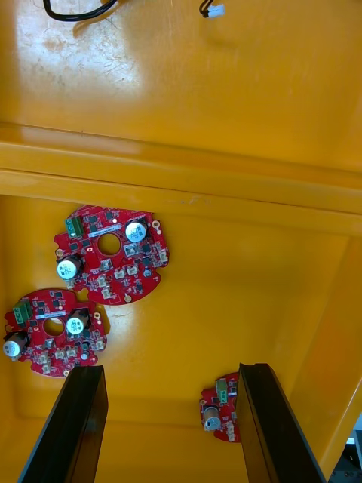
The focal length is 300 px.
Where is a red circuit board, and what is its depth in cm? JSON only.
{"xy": [132, 272], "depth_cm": 24.9}
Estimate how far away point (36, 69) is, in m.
0.206
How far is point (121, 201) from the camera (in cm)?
17.7
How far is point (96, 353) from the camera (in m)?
0.294
